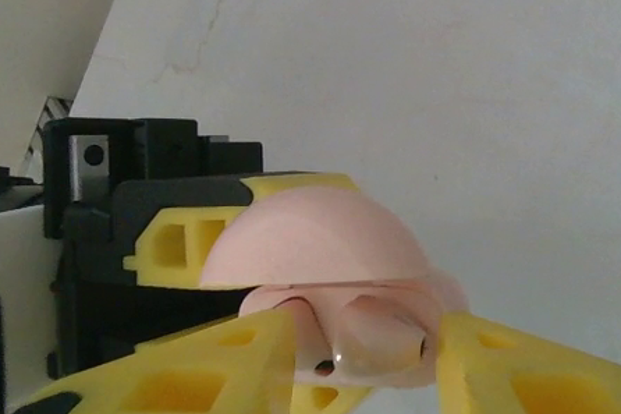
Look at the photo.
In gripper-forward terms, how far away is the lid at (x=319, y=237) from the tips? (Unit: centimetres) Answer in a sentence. The approach depth from the fingertips to the lid at (x=319, y=237) is about 0.9 centimetres.
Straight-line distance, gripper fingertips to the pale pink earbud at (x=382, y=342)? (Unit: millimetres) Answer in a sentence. The straight-line distance between the gripper tips and the pale pink earbud at (x=382, y=342) is 5 millimetres.
